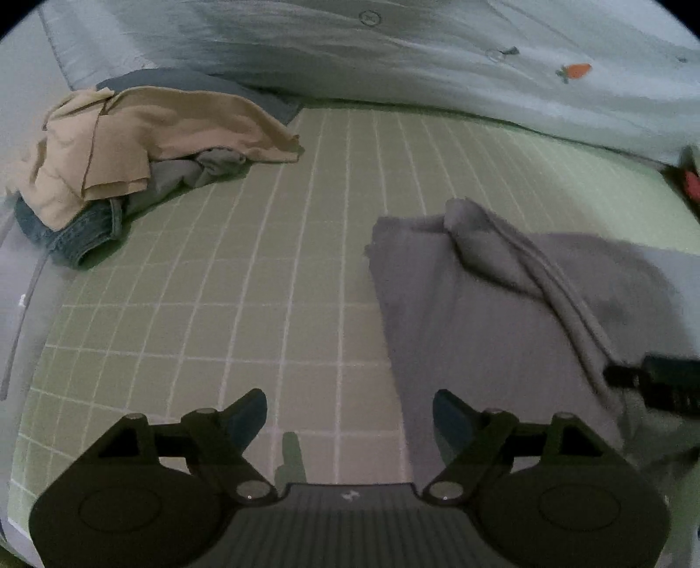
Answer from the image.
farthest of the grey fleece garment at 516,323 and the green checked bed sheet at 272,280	the green checked bed sheet
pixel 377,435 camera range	0.185 m
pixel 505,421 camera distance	0.087 m
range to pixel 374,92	0.412 m
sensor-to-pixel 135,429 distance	0.075 m
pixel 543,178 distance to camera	0.351 m
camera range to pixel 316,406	0.195 m
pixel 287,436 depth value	0.184 m
